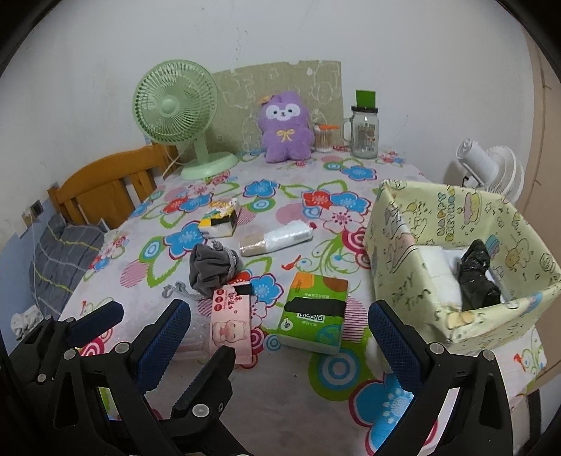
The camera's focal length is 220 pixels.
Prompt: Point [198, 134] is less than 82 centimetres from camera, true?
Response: Yes.

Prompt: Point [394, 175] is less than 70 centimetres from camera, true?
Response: Yes.

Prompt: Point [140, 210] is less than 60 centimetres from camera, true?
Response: Yes.

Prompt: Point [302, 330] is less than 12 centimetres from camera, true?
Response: No.

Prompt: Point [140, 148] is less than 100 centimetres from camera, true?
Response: Yes.

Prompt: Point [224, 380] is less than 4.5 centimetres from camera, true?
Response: No.

